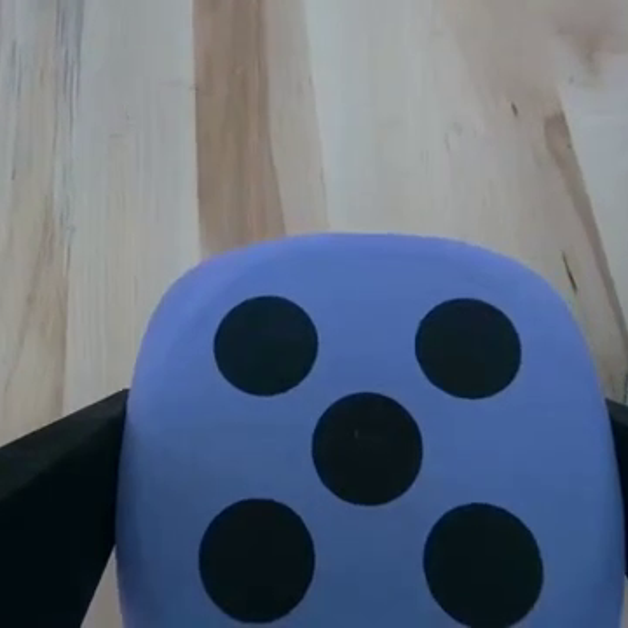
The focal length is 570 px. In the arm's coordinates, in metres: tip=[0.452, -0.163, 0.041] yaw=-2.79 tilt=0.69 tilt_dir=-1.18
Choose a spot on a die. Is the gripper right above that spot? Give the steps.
Die: pixel (367, 473)
Spot straight below the gripper: (360, 412)
Gap right in the picture: about -0.001 m
Gap up in the picture: about -0.014 m
Picture right, in the arm's axes = (cos(yaw), sin(yaw)) = (cos(-2.79), sin(-2.79)) = (-0.939, -0.344)
Picture up, in the arm's axes = (-sin(yaw), cos(yaw)) = (0.344, -0.939)
Move = gap right * picture right + gap up * picture up = -0.001 * (-0.939, -0.344) + (-0.014) * (0.344, -0.939) = (-0.004, 0.013) m
Goal = tip + move = (0.452, -0.163) + (-0.004, 0.013) = (0.448, -0.150) m
Length of the move = sqrt((-0.004)^2 + 0.013^2) = 0.014 m
Lined up (within 0.02 m)? 0.014 < 0.02, so yes
